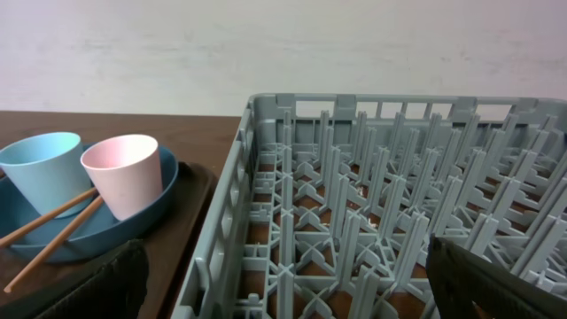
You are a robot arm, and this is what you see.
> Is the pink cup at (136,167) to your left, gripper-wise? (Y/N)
Y
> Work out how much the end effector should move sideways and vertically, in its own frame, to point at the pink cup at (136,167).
Shift 5.8 inches left and 2.2 inches down.
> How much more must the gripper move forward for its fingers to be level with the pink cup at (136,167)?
I'd say 7.4 inches.
